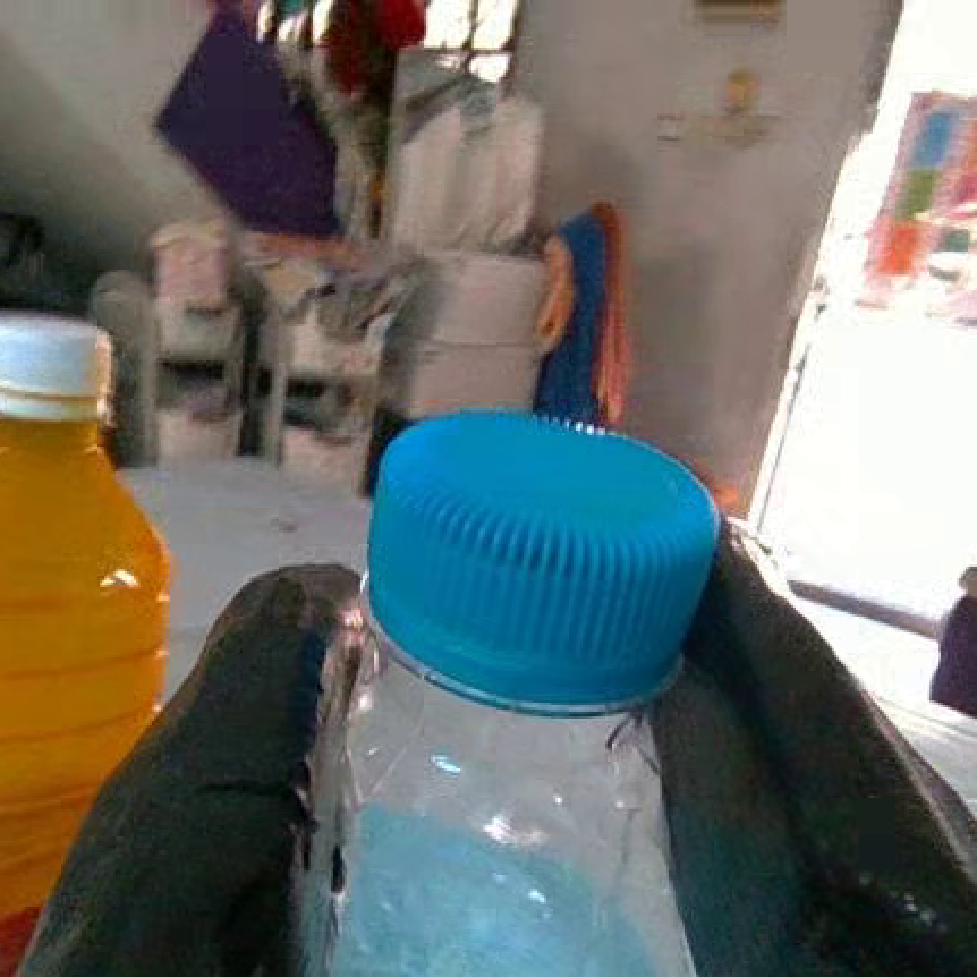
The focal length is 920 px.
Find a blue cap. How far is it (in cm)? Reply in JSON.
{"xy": [542, 549], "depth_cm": 6.9}
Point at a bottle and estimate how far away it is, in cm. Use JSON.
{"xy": [32, 565], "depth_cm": 19.5}
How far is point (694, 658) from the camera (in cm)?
7.9
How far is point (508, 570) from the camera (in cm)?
7.0
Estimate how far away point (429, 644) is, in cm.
7.5
